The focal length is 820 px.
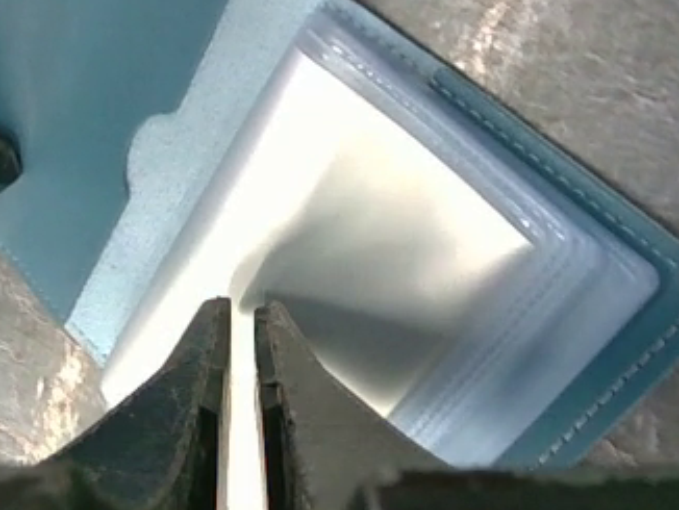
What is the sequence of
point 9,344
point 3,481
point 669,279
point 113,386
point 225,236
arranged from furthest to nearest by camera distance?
point 9,344, point 113,386, point 225,236, point 669,279, point 3,481

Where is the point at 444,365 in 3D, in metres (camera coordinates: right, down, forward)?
(0.018, 0.019, 0.144)

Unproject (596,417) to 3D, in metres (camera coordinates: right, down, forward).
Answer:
(0.041, 0.026, 0.139)

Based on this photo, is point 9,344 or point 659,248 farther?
point 9,344

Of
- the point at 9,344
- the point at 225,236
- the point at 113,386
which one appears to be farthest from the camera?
the point at 9,344

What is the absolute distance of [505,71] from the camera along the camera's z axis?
137mm

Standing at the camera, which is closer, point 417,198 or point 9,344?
point 417,198

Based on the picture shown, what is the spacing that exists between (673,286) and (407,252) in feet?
0.136

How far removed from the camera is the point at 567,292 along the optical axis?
0.436 ft

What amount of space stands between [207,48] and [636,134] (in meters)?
0.080

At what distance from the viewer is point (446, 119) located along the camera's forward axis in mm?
137

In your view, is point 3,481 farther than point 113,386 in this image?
No

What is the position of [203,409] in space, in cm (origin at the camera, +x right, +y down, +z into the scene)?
(-1.6, 1.8, 9.6)

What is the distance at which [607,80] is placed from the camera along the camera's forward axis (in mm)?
131

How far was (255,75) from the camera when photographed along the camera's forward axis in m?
0.154

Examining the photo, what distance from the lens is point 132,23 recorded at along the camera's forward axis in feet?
0.529

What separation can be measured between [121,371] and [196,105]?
6.6 cm

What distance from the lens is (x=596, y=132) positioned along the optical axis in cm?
13.3

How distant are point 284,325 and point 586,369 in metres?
0.049

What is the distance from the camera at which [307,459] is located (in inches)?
3.15

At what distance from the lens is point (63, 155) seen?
180mm

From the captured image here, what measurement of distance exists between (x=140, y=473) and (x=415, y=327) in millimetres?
77

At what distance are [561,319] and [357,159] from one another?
1.69 inches
